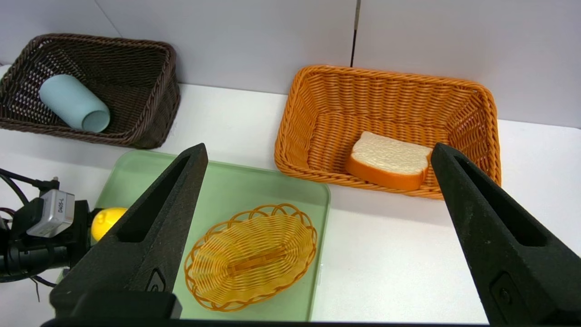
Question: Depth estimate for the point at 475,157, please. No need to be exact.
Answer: ~42 cm.

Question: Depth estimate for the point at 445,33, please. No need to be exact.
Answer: ~38 cm.

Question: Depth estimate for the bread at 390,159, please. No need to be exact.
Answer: ~39 cm.

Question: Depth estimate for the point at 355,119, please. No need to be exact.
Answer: ~52 cm.

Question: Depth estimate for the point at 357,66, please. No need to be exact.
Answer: ~47 cm.

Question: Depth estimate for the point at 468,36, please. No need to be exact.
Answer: ~38 cm.

